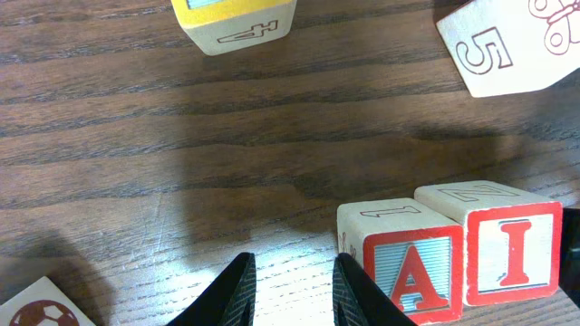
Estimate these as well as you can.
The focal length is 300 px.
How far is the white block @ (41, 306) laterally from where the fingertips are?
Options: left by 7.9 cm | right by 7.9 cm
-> left by 7.9 cm
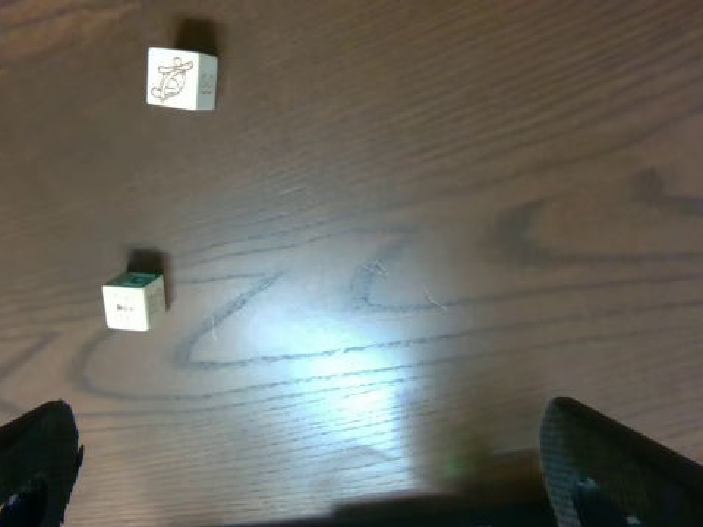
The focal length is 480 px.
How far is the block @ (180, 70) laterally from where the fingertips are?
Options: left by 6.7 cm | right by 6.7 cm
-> left by 6.7 cm
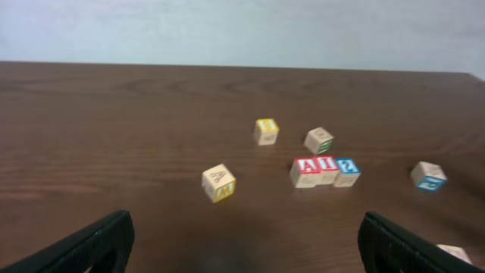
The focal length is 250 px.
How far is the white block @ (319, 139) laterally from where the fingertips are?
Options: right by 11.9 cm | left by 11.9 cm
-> right by 11.9 cm
